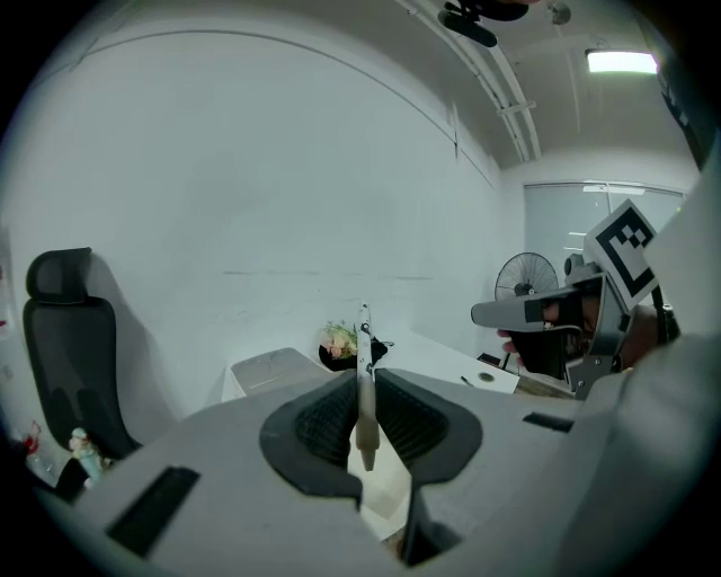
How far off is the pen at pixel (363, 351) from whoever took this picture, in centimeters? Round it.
13
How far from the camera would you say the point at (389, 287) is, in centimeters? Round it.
83
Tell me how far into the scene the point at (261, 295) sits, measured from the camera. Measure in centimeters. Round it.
52
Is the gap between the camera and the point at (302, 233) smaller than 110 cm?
yep
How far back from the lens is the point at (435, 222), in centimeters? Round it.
97
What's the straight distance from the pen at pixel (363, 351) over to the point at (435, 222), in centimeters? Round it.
105
